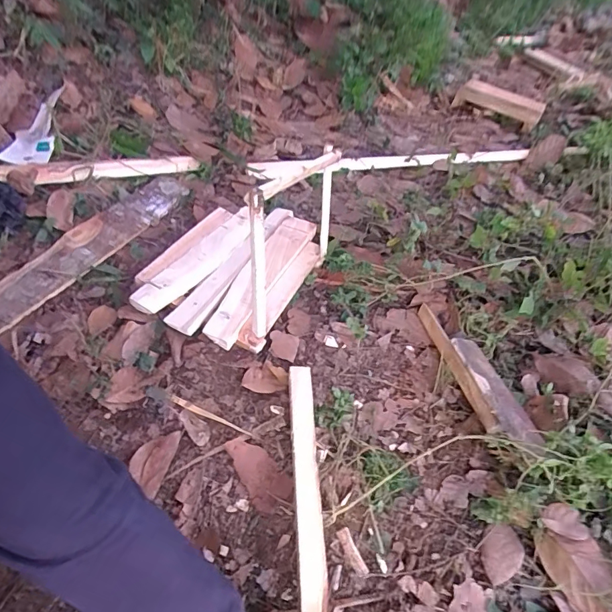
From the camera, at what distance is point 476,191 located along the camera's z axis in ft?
4.04

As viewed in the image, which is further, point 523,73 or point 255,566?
point 523,73

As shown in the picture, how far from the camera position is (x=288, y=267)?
2.864 feet

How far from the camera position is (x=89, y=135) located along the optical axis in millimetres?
1053

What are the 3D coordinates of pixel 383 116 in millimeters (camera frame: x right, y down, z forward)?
(263, -634, 1505)

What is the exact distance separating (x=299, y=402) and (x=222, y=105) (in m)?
1.00

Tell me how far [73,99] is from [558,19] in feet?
5.24

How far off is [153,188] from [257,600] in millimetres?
845

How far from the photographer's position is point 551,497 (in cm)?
57.7

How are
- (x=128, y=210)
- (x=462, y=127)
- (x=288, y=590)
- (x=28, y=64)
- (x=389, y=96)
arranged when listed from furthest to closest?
(x=389, y=96) → (x=462, y=127) → (x=28, y=64) → (x=128, y=210) → (x=288, y=590)

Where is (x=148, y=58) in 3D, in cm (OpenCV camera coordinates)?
(-43.0, -67.5, 125.7)

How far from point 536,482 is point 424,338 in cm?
31.1

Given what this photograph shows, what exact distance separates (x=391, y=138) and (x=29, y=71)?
0.96m

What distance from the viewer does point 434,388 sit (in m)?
0.74

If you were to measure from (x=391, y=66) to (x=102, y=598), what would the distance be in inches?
63.52

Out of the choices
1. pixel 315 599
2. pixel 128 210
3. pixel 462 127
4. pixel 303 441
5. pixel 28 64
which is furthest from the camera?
pixel 462 127

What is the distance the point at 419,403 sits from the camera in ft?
2.38

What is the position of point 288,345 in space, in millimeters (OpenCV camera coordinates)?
(-30, 70, 781)

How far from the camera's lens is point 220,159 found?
113.0cm

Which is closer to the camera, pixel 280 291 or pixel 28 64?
pixel 280 291

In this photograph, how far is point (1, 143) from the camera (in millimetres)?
985

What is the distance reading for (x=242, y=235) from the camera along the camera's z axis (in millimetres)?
940

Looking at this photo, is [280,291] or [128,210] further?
[128,210]
